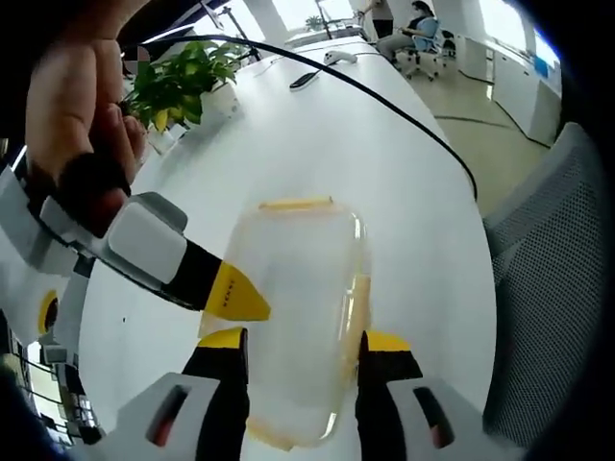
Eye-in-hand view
foreground pick, point <395, 150> vs point <416, 83>	point <395, 150>
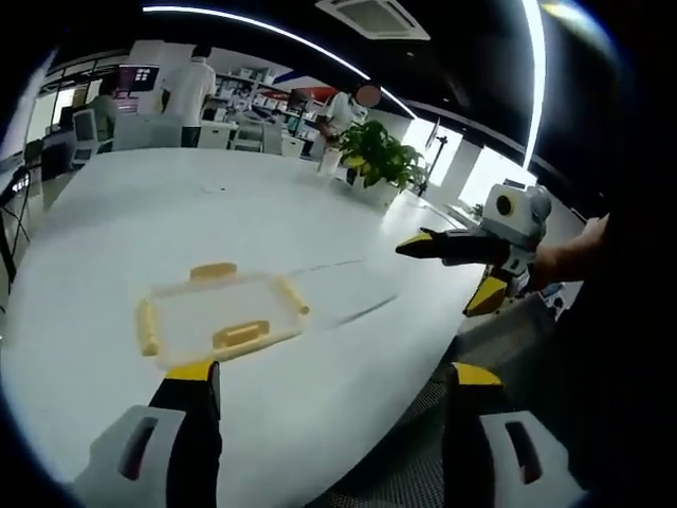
foreground pick, point <343, 427> vs point <191, 132>	point <343, 427>
